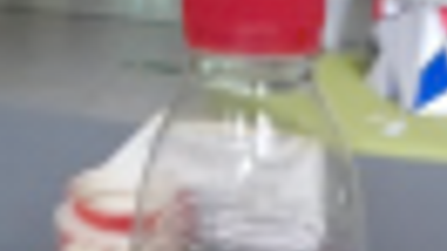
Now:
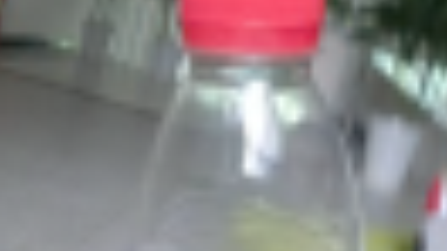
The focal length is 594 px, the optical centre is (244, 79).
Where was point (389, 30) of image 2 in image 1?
out of view
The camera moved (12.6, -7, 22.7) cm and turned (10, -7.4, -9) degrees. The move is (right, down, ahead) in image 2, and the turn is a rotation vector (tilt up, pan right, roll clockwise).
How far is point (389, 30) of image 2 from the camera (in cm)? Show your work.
In image 1: out of view, so can't triangulate
Estimated depth ≈ 358.5 cm
